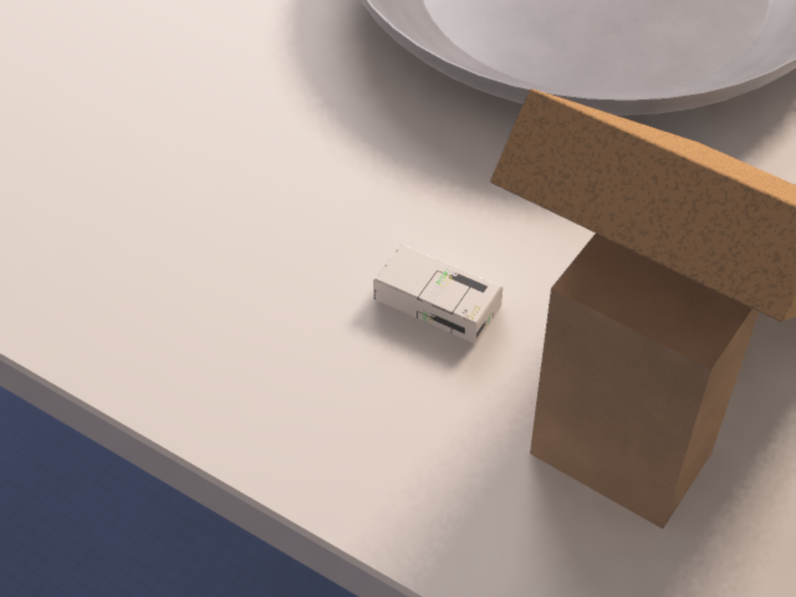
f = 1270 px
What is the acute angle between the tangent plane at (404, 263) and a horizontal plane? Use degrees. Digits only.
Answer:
0
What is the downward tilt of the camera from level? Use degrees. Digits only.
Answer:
51
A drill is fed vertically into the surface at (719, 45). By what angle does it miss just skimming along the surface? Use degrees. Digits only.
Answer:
90
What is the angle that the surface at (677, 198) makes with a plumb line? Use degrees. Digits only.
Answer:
43
